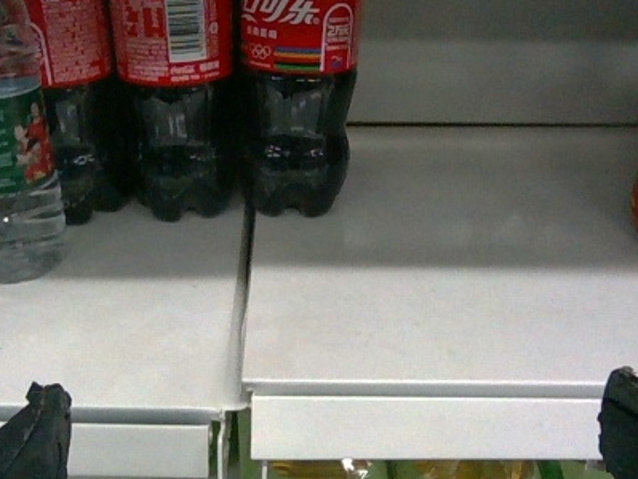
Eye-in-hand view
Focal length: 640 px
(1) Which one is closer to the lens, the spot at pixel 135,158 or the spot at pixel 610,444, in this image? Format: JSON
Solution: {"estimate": "spot at pixel 610,444"}
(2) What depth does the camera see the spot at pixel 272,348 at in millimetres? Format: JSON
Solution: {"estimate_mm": 317}
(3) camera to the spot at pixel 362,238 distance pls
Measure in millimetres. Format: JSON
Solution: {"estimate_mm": 424}
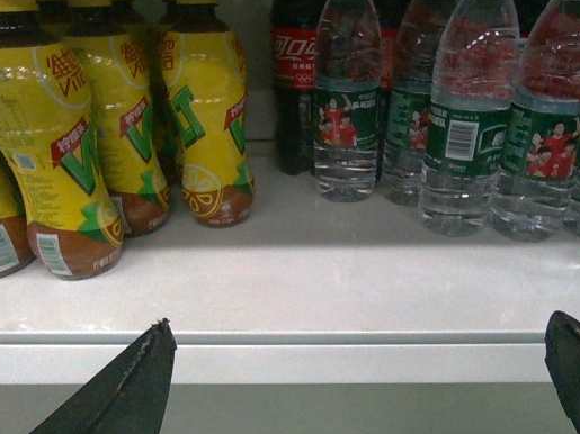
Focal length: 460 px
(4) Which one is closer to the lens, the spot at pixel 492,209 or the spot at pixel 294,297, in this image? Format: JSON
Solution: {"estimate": "spot at pixel 294,297"}
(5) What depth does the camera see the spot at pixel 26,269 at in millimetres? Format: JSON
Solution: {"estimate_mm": 379}
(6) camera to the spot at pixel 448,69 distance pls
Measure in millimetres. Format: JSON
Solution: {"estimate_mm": 349}
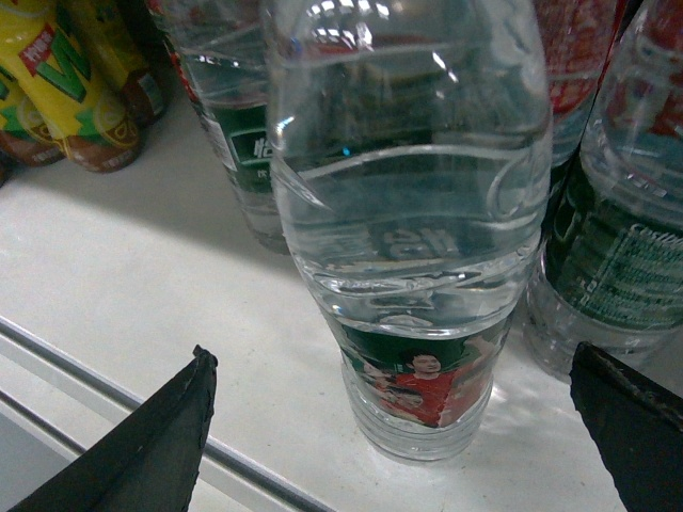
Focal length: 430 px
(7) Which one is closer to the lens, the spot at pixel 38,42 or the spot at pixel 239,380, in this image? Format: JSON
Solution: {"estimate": "spot at pixel 239,380"}
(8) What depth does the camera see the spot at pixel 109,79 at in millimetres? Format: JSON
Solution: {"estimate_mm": 365}
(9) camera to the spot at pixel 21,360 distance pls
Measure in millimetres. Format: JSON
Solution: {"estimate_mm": 277}
